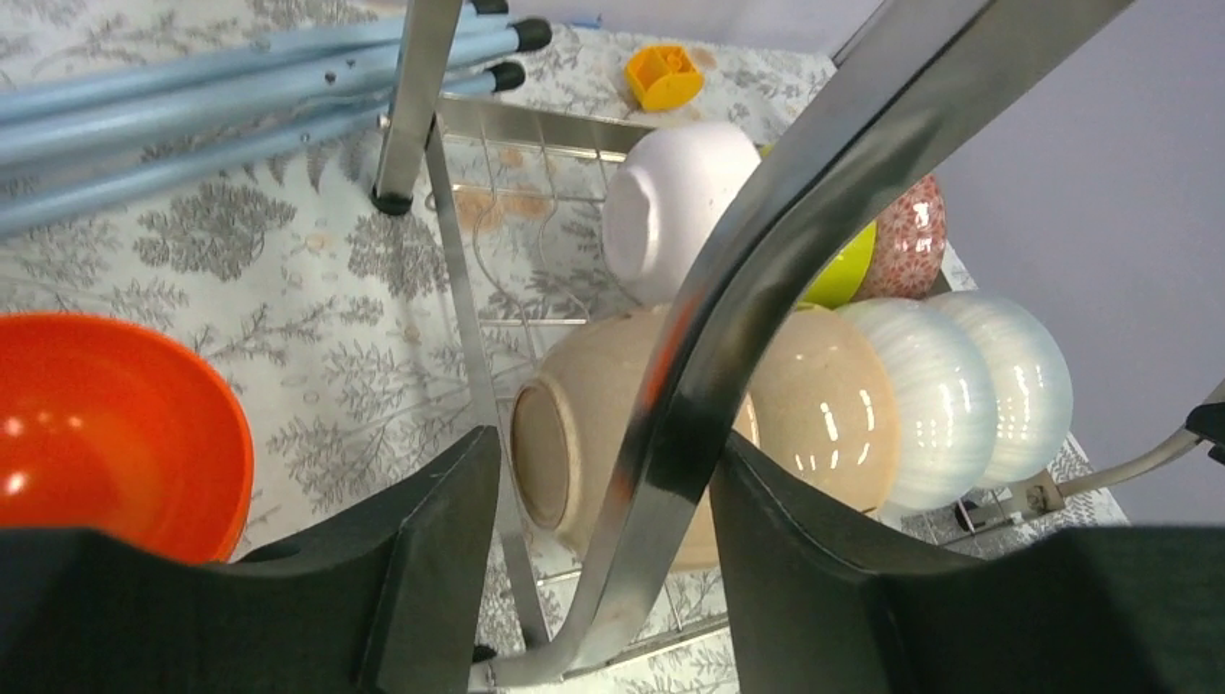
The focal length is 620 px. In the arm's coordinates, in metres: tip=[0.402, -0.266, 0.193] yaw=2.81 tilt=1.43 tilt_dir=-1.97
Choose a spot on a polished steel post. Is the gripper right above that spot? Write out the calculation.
Polished steel post: pixel (951, 57)
Spot straight below the gripper: (606, 431)
Offset right in the image ≈ -0.005 m, ignoring height (the point only appears right of the landing spot because of the viewpoint)
Offset up in the image ≈ 0.005 m
Image right, in the arm's axes = (cos(yaw), sin(yaw)) = (cos(2.81), sin(2.81)) = (-0.946, 0.326)
Image up, in the arm's axes = (-sin(yaw), cos(yaw)) = (-0.326, -0.946)
Move = offset right × image right + offset up × image up = -0.005 × (-0.946, 0.326) + 0.005 × (-0.326, -0.946) = (0.003, -0.006) m
Goal = tip + move = (0.402, -0.266) + (0.003, -0.006) = (0.405, -0.272) m
Distance to move = √(0.003² + (-0.006)²) = 0.007 m
Lined up (within 0.02 m)? 0.007 < 0.02, so yes
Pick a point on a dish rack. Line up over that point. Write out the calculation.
Dish rack: pixel (520, 162)
Spot straight below the gripper: (606, 431)
Offset right in the image ≈ 0.014 m, ignoring height (the point only appears left of the landing spot because of the viewpoint)
Offset up in the image ≈ 0.272 m
Image right, in the arm's axes = (cos(yaw), sin(yaw)) = (cos(2.81), sin(2.81)) = (-0.946, 0.326)
Image up, in the arm's axes = (-sin(yaw), cos(yaw)) = (-0.326, -0.946)
Move = offset right × image right + offset up × image up = 0.014 × (-0.946, 0.326) + 0.272 × (-0.326, -0.946) = (-0.102, -0.253) m
Goal = tip + move = (0.402, -0.266) + (-0.102, -0.253) = (0.300, -0.519) m
Distance to move = √((-0.102)² + (-0.253)²) = 0.273 m
Already lined up (within 0.02 m)? 0.273 ≥ 0.02, so no
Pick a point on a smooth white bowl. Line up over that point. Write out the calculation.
Smooth white bowl: pixel (1032, 379)
Spot straight below the gripper: (606, 431)
Offset right in the image ≈ 0.252 m
Offset up in the image ≈ 0.088 m
Image right, in the arm's axes = (cos(yaw), sin(yaw)) = (cos(2.81), sin(2.81)) = (-0.946, 0.326)
Image up, in the arm's axes = (-sin(yaw), cos(yaw)) = (-0.326, -0.946)
Move = offset right × image right + offset up × image up = 0.252 × (-0.946, 0.326) + 0.088 × (-0.326, -0.946) = (-0.267, -0.001) m
Goal = tip + move = (0.402, -0.266) + (-0.267, -0.001) = (0.135, -0.267) m
Distance to move = √((-0.267)² + (-0.001)²) = 0.267 m
Already lined up (within 0.02 m)? 0.267 ≥ 0.02, so no
